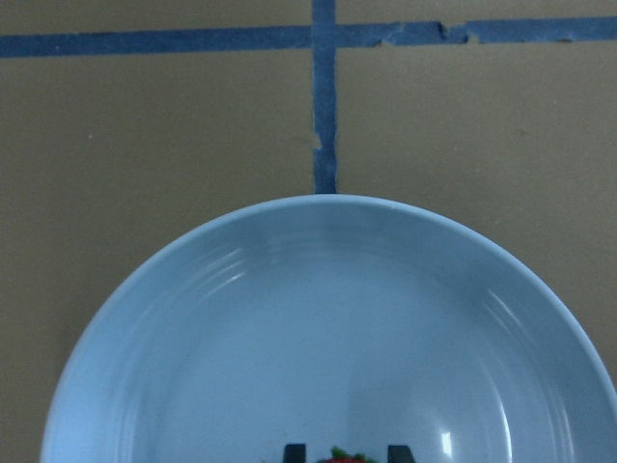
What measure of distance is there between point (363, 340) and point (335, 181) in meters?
0.06

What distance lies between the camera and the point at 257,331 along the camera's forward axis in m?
0.17

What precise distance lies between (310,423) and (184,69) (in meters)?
0.15

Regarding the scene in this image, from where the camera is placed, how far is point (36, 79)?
0.19 m

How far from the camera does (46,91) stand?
0.610 feet

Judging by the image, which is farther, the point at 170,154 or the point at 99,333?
the point at 170,154

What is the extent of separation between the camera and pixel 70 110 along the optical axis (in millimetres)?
185

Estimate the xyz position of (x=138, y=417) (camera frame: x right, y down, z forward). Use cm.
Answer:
(-6.5, 7.1, 16.8)

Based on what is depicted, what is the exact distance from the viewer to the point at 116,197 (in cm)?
18.2

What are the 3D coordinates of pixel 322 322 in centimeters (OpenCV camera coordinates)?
(0.5, 3.6, 17.2)

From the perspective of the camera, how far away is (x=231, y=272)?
0.17m

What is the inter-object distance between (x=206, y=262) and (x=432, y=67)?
11.8 centimetres

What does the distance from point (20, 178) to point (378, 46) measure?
0.515 feet

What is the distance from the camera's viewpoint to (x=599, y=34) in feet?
0.58

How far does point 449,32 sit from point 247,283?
0.13 meters

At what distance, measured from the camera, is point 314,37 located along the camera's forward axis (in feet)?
0.60

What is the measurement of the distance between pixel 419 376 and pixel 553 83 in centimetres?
12.7

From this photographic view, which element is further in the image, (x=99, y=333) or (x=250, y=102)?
(x=250, y=102)

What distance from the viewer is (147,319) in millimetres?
163

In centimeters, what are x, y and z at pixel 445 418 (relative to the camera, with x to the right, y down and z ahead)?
(5.2, 7.1, 16.9)

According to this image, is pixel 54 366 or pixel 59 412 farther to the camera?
pixel 54 366
